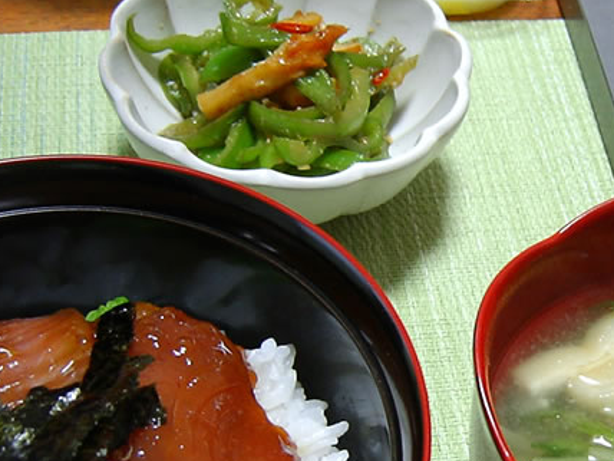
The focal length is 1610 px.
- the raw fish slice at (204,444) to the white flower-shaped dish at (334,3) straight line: 21.4 centimeters.
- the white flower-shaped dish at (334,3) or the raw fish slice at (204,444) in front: The raw fish slice.
